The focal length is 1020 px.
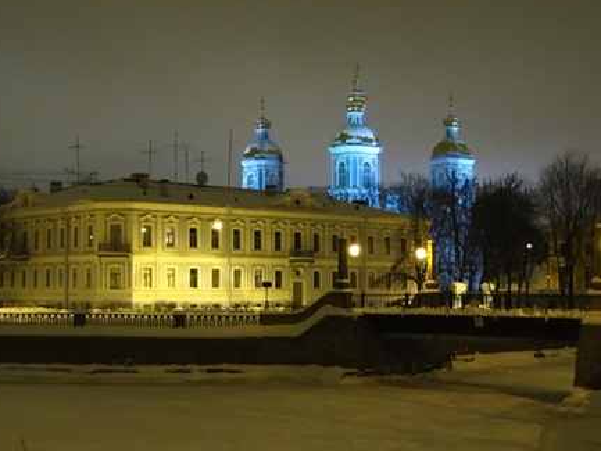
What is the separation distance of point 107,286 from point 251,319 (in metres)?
29.2

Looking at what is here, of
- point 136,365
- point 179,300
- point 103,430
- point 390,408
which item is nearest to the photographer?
point 103,430

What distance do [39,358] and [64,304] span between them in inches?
1132

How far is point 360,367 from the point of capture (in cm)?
4469

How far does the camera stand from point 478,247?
3055 inches

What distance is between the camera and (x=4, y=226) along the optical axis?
256 ft

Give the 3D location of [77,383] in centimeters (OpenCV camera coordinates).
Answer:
(-918, 650, 4165)

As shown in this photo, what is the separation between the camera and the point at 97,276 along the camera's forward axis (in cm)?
7287

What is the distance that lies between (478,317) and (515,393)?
11.0 feet

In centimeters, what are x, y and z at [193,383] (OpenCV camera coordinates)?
(-445, 658, 4232)

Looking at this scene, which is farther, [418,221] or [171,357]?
[418,221]

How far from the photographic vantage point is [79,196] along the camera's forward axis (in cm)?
7684

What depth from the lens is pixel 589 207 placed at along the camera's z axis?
71.3 meters

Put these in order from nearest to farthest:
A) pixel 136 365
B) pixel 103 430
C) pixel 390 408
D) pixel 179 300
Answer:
pixel 103 430, pixel 390 408, pixel 136 365, pixel 179 300

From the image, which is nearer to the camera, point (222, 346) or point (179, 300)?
point (222, 346)

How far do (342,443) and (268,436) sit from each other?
89.3 inches

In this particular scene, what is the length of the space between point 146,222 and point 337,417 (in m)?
43.4

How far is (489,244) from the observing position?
73477mm

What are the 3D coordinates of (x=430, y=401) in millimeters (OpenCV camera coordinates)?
(4809, 6515, 37837)

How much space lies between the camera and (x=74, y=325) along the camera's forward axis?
44.8 m

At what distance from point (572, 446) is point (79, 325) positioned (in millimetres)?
24223

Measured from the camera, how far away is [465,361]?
54701 millimetres

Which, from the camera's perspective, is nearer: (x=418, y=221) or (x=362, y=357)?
(x=362, y=357)
